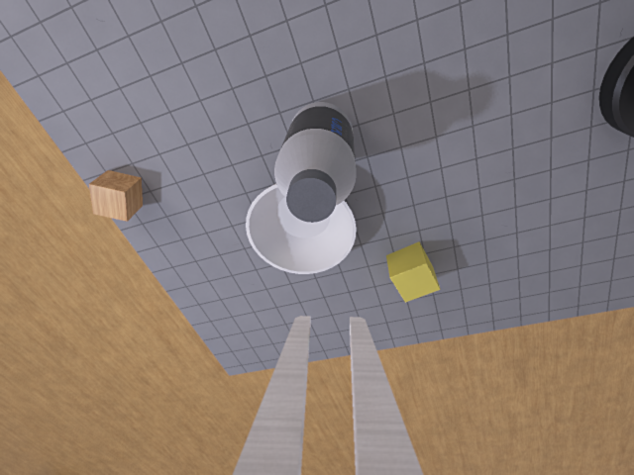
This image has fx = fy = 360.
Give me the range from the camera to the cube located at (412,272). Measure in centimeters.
35.1 centimeters

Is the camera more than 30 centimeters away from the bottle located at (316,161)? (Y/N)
N

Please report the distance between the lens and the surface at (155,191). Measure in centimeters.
36.0 centimeters

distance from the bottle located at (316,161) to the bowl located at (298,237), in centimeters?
16.3 centimeters

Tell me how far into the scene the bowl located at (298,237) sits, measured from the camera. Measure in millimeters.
376 millimeters

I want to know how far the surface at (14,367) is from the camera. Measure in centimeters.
163.3 centimeters

